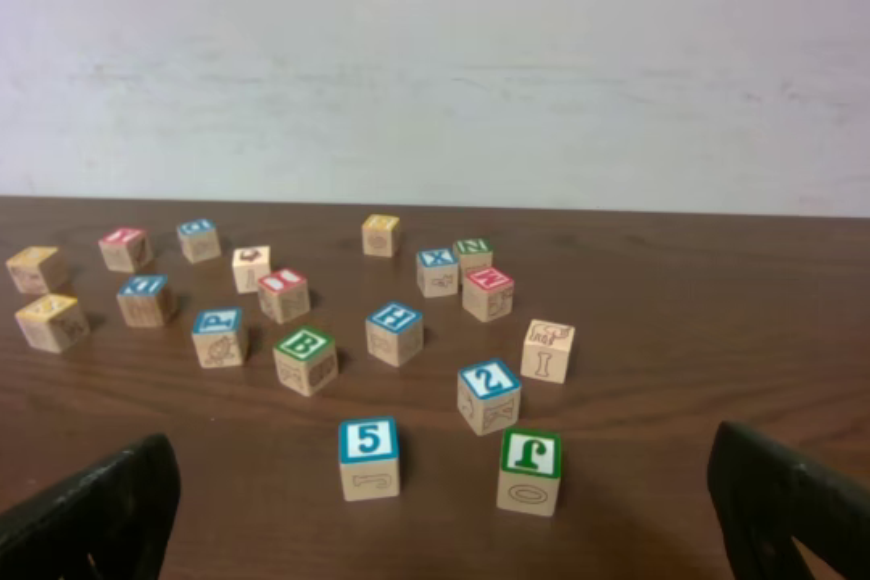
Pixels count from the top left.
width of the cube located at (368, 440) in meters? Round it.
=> 0.03
